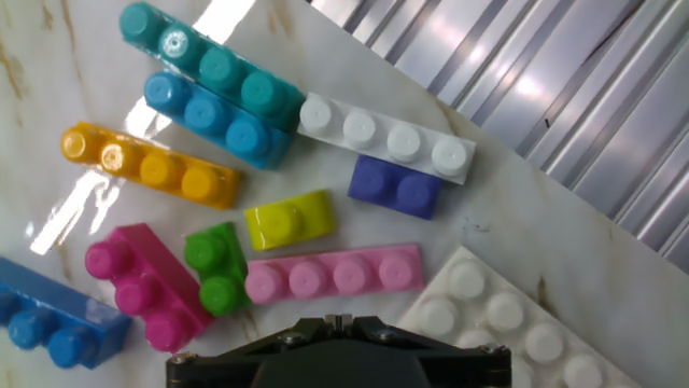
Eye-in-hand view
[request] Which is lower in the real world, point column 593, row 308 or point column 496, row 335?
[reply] Point column 593, row 308.
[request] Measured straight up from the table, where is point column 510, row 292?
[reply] 0.033 m.
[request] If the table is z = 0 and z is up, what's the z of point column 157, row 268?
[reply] 0.035 m.
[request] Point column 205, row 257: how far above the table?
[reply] 0.039 m.
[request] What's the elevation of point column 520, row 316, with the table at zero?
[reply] 0.045 m.
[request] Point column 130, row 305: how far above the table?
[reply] 0.056 m.
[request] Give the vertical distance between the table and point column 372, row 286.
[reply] 0.023 m.
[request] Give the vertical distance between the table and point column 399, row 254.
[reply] 0.034 m.
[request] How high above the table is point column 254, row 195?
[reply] 0.000 m.
